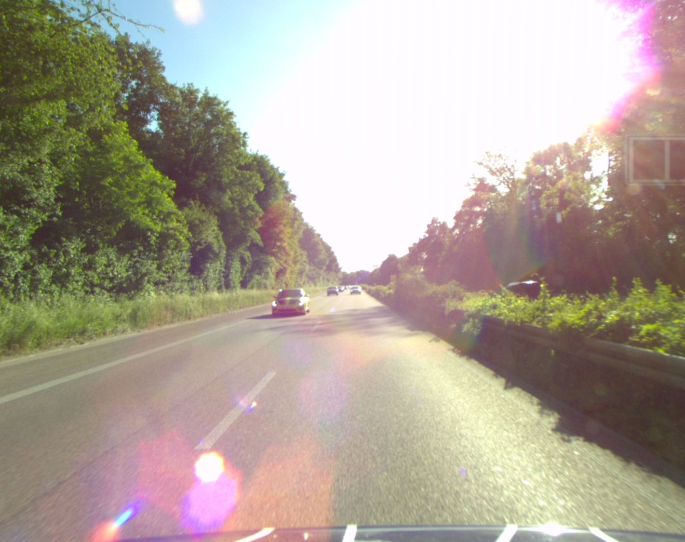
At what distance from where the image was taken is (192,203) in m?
40.2

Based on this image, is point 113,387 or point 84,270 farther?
point 84,270

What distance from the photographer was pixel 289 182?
202 ft

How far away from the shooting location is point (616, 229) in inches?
1403

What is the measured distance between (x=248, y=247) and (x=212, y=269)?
13200 mm

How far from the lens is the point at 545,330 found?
761cm

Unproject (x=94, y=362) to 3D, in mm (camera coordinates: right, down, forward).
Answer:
(-5846, 2173, 11200)

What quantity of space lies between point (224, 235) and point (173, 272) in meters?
15.8

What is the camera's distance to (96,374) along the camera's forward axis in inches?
380

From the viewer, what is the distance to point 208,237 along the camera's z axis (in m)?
33.8

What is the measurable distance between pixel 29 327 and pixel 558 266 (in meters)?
43.1

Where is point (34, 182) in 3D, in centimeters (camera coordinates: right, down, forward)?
(-1128, -319, 1770)

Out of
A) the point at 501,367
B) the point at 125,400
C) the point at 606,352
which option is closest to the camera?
the point at 606,352

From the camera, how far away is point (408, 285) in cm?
2844

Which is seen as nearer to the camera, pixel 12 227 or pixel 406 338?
pixel 406 338

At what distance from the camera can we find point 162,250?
28.9 m

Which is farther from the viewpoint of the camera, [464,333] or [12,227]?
[12,227]

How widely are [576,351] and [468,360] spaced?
3.77m

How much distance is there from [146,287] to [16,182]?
9363mm

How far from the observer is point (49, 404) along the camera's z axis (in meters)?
7.23

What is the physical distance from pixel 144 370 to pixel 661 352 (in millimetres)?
9124

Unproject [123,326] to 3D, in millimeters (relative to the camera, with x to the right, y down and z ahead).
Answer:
(-7821, 2020, 17045)

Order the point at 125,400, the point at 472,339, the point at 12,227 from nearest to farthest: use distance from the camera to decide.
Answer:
1. the point at 125,400
2. the point at 472,339
3. the point at 12,227
